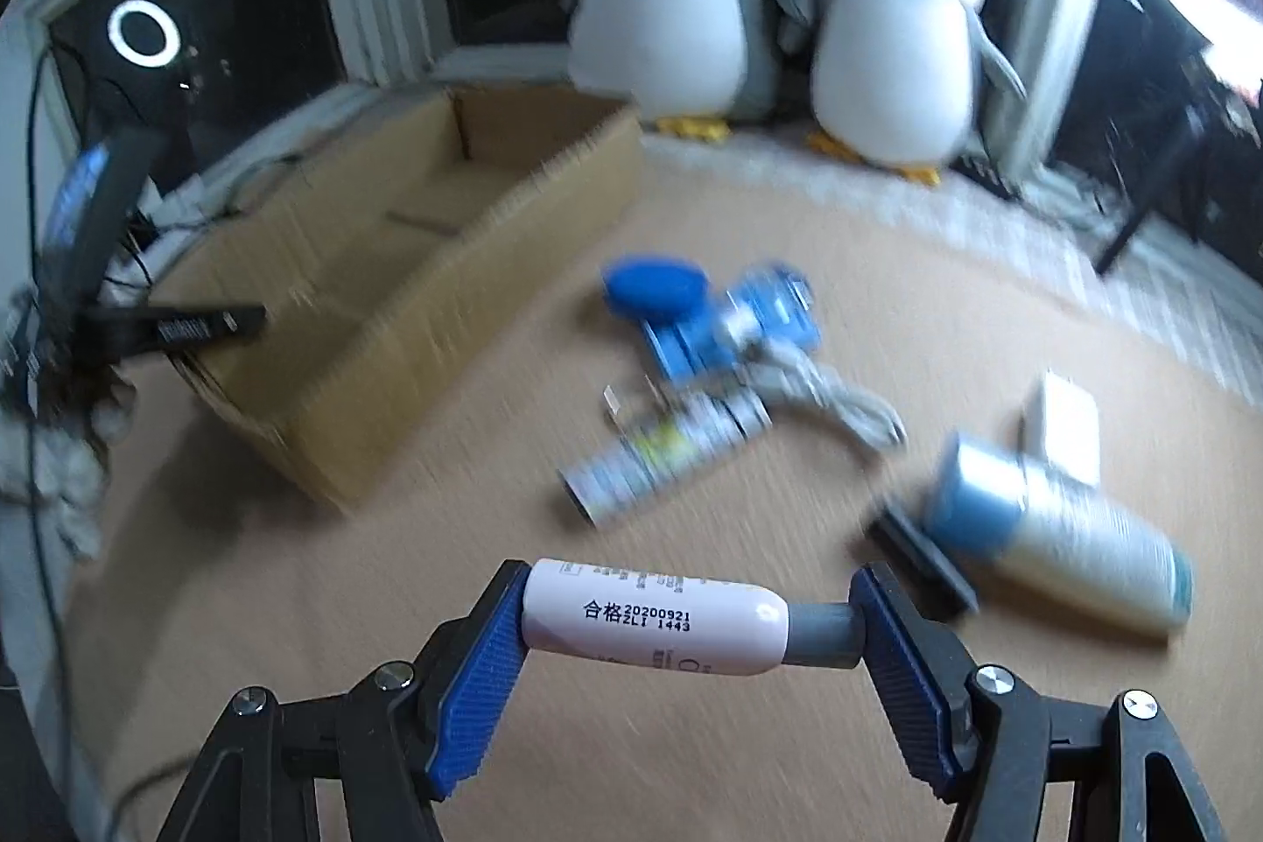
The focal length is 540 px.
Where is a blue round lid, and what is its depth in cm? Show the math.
Pixel: (651, 283)
Opposite edges: (603, 291), (710, 291)
Apparent size = 710 - 603 = 107 px
True size ≈ 4.8 cm
Depth = focal length · true size / apparent size = 540 · 4.8 / 107 = 24.2 cm
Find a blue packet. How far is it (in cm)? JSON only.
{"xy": [734, 333], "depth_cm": 22.4}
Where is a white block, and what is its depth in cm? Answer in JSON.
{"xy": [1070, 432], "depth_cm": 19.0}
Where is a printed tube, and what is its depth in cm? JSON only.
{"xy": [663, 453], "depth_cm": 19.7}
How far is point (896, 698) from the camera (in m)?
0.08
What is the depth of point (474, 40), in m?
0.52
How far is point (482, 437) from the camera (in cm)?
21.1
